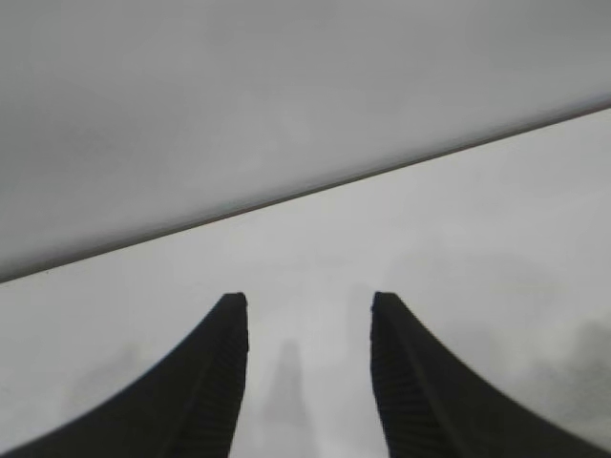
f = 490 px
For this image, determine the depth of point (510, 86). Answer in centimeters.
31.0 cm

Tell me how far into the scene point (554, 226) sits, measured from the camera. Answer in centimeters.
29.7 cm

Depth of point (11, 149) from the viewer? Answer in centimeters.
20.7 cm

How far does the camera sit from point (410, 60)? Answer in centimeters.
25.2 cm

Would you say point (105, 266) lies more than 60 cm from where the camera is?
no

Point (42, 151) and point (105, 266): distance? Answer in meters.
0.073 m

